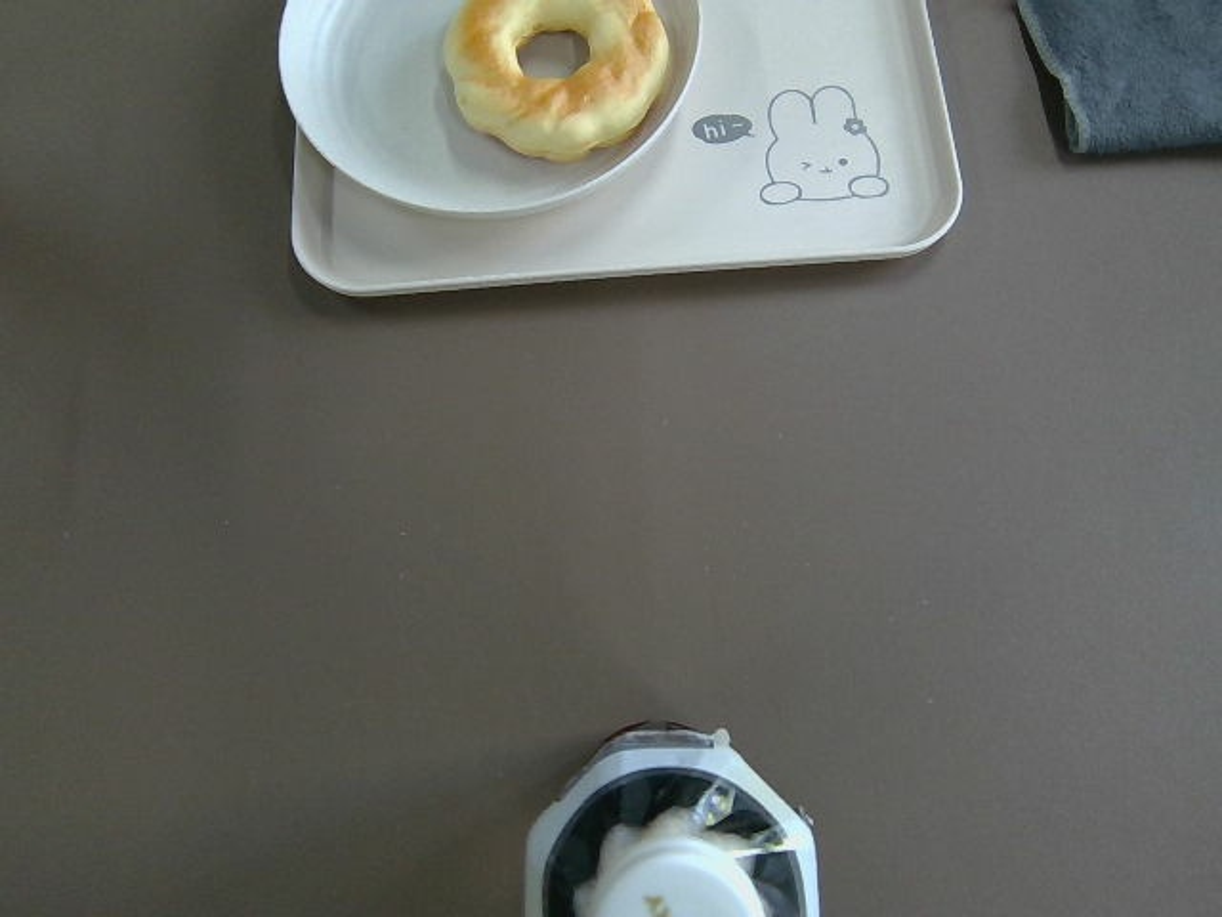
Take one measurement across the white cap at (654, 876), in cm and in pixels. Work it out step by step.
Real span ≈ 2.6 cm
Opposite edges: (600, 876), (747, 876)
Span in pixels = 747 − 600 = 147 px
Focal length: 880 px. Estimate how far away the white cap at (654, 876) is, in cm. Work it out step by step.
Depth = focal length × real span / span in pixels = 880 × 2.6 / 147 = 15.6 cm
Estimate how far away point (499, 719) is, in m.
0.35
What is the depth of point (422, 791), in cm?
34.8
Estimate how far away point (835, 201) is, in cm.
41.1
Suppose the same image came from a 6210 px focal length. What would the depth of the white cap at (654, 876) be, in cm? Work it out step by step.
Depth = focal length × real span / span in pixels = 6210 × 2.6 / 147 = 109.8 cm
